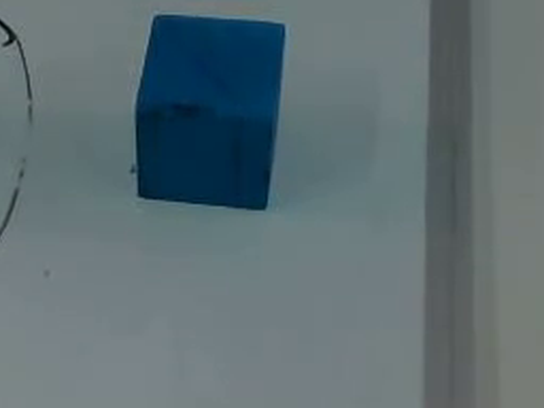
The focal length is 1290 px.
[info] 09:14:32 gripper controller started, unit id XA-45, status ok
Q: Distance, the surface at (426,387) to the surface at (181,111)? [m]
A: 0.123 m
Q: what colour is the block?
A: blue
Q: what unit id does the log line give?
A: XA-45
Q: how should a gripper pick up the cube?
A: grip two opposite sides, then lift
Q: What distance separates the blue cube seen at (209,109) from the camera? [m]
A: 0.441 m
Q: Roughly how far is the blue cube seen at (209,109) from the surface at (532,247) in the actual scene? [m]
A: 0.129 m
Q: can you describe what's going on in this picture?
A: a single blue cube sits on a pale, whitish surface. there's a curved black line at the left edge and a grey strip running down the right side. the lighting is fairly dim and nothing else is sitting on the surface.
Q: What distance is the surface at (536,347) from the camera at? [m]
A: 0.448 m
